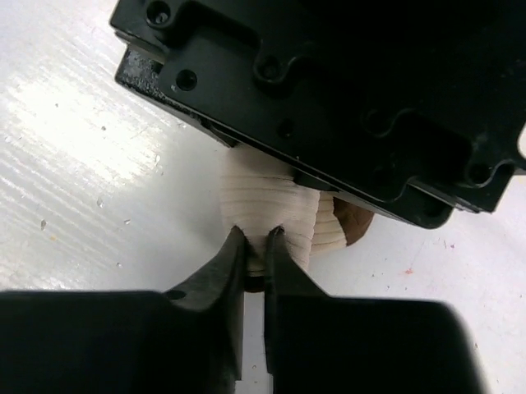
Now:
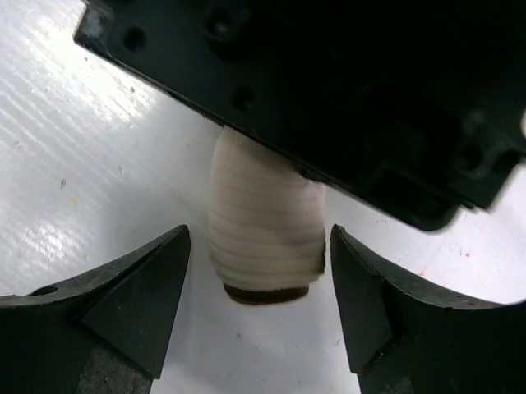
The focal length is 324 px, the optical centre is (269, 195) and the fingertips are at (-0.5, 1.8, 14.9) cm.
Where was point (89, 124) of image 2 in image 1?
[64, 164]
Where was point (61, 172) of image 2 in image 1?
[40, 214]
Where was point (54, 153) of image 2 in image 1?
[33, 197]
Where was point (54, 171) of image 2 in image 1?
[34, 214]
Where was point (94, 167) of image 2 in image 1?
[73, 205]
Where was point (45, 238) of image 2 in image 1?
[29, 281]
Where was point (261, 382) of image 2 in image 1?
out of view
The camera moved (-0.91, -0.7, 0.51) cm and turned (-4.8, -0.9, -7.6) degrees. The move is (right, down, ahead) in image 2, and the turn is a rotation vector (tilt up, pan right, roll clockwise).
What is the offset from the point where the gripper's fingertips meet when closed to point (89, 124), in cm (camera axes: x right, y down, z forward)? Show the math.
In image 1: (64, 164)
Lens distortion: small, but the parallax is too slight for a reliable depth
Estimated depth: about 14.0 cm
Right of the camera = (x - centre x) * depth / focal length = (89 - 269) * 14.0 / 324 = -7.8 cm
Down from the camera = (y - centre y) * depth / focal length = (124 - 195) * 14.0 / 324 = -3.1 cm
Offset = (right, down, depth) - fingertips = (-7.8, -3.1, 14.0) - (-0.5, 1.8, 14.9) = (-7.3, -4.9, -0.9) cm
Is that point where the fingertips would close? no
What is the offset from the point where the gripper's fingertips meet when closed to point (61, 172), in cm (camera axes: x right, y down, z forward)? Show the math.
In image 1: (40, 214)
Lens distortion: small
Without the rotation = (40, 214) rotated by (4.8, 0.9, 7.6) degrees = (48, 157)
Shift in y = 157 - 172 = -15 px
Pixels from centre = 157 - 195 = -38 px
Depth = (focal length * move down - pixels from centre * move ahead) / shift = (324 * (-0.7) - (-38) * 0.51) / (-15) = (-226.8 - (-19.38)) / (-15) = -207.42 / (-15) = 13.8 cm
Right of the camera: about -9.0 cm
Down from the camera: about -1.0 cm
Offset = (right, down, depth) - fingertips = (-9.0, -1.0, 13.8) - (-0.5, 1.8, 14.9) = (-8.5, -2.8, -1.1) cm
Is that point where the fingertips would close? no
